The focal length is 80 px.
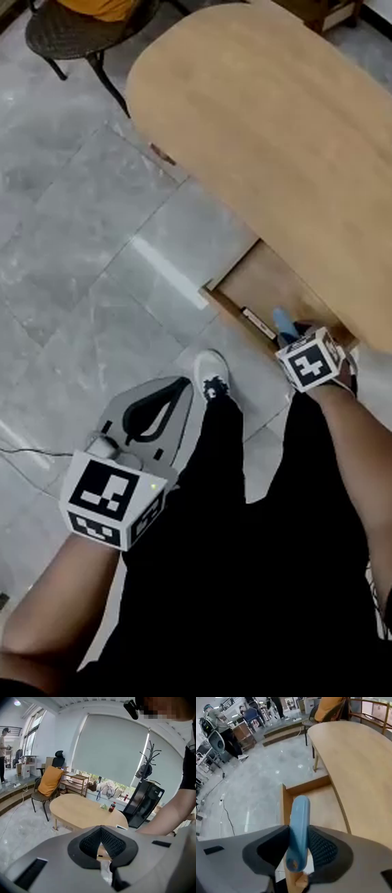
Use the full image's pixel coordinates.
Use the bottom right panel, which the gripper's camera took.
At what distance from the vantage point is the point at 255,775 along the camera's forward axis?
1105 mm

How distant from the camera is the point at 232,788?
115.8cm

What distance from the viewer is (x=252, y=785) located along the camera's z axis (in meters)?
1.004

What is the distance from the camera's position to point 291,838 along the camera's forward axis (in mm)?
102

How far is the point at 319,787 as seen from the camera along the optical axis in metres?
0.328

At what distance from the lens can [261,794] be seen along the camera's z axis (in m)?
0.888

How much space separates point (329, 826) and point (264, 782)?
3.020 ft

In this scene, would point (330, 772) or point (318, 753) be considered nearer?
point (330, 772)

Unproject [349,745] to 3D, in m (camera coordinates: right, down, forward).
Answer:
(0.248, -0.220, 0.250)

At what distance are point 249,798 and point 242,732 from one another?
178.7 centimetres

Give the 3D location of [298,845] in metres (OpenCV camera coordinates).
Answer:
(0.005, 0.069, 0.096)

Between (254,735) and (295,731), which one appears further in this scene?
(254,735)

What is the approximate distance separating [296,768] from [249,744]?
194.0 cm

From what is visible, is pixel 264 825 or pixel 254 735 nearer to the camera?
pixel 264 825

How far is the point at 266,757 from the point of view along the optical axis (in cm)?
127.8

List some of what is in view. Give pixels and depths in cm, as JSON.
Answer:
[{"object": "drawer", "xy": [312, 795], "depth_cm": 33.1}]

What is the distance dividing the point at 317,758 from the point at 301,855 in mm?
759

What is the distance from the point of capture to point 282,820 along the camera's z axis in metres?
0.253
